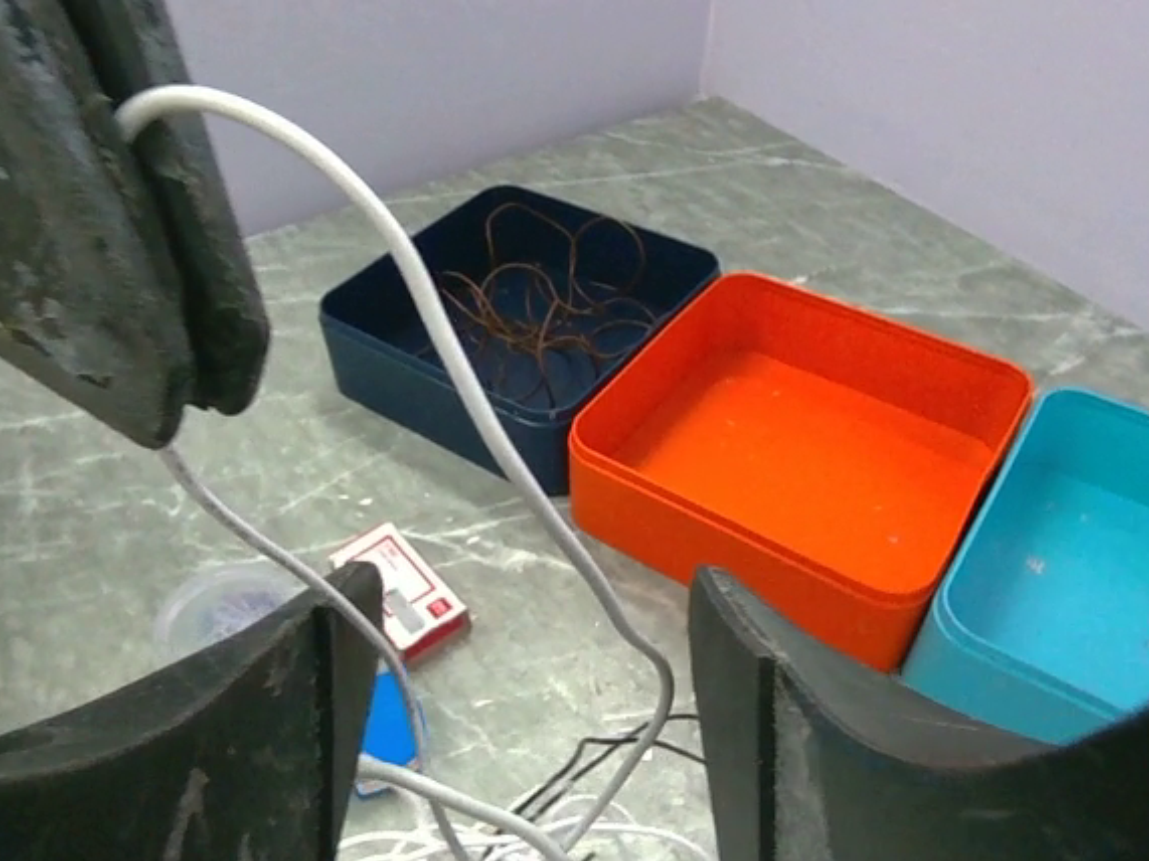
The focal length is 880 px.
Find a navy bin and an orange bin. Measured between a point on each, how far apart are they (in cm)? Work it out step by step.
Navy bin: pixel (602, 260), depth ≈ 59.0 cm
Orange bin: pixel (791, 441), depth ≈ 50.0 cm
Difference across the image ≈ 16.4 cm
Depth difference = 59.0 − 50.0 = 9.0 cm
Distance = √(difference across the image² + depth difference²) = √(16.4² + 9.0²) = 18.7 cm
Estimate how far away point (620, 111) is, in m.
0.828
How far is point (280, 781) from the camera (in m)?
0.097
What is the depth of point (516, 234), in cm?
61.1
